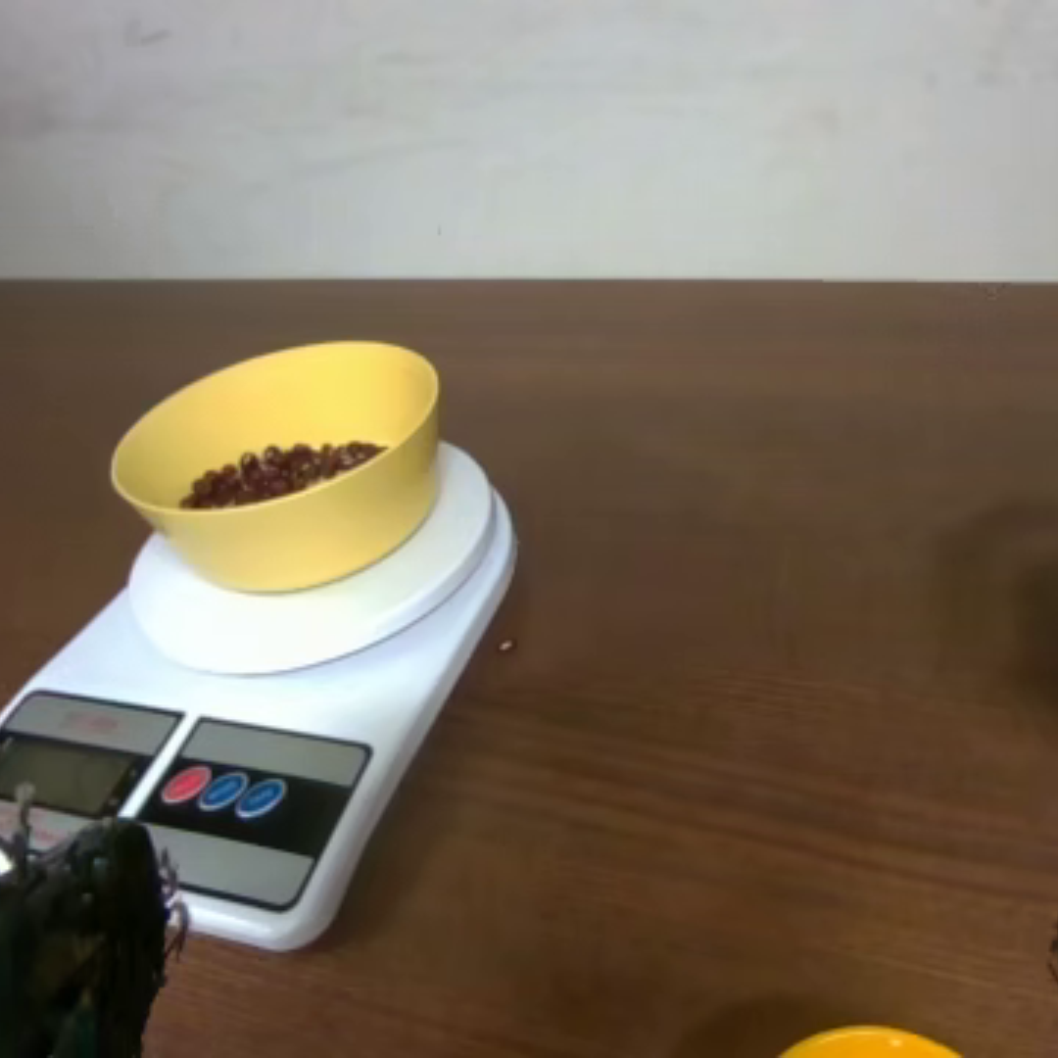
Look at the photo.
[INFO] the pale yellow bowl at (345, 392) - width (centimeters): 11.6
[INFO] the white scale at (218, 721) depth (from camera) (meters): 0.316
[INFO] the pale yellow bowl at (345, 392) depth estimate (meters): 0.394
